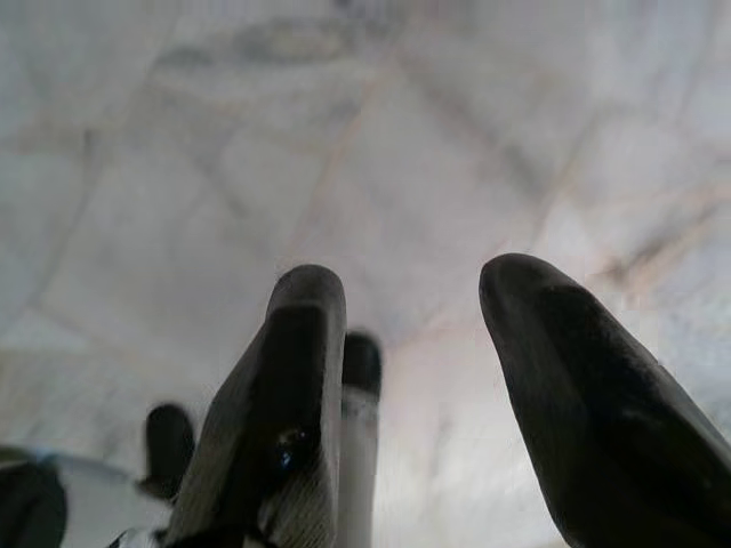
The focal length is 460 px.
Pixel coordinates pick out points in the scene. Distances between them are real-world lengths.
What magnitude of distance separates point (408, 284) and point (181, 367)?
1.142 feet

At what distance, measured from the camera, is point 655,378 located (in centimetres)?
6.1

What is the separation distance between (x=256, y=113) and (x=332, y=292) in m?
0.659

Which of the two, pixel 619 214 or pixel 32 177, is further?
pixel 32 177

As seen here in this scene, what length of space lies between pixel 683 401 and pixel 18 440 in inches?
33.44

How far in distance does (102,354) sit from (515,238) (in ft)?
2.042

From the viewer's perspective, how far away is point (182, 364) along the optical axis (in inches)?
26.12

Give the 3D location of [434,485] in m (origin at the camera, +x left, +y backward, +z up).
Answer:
(-0.100, -0.636, -0.303)

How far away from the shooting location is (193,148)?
0.701m

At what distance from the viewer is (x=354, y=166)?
671 millimetres

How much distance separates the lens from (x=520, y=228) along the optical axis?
0.649m

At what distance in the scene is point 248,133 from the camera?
68.8 centimetres

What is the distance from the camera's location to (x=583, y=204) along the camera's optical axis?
0.647 metres

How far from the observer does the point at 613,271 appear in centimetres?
63.8

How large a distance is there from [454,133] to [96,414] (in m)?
0.661

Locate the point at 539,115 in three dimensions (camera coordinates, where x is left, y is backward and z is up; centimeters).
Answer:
(-25.7, -66.5, 22.1)

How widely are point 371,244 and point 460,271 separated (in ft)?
0.432

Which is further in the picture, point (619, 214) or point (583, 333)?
point (619, 214)

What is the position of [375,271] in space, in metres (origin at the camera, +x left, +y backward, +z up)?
(-0.017, -0.658, -0.005)

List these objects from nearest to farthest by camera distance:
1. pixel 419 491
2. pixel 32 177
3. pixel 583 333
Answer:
pixel 583 333, pixel 419 491, pixel 32 177

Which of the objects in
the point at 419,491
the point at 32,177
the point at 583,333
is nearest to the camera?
the point at 583,333

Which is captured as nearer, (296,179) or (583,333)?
(583,333)

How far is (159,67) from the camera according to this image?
2.497 ft
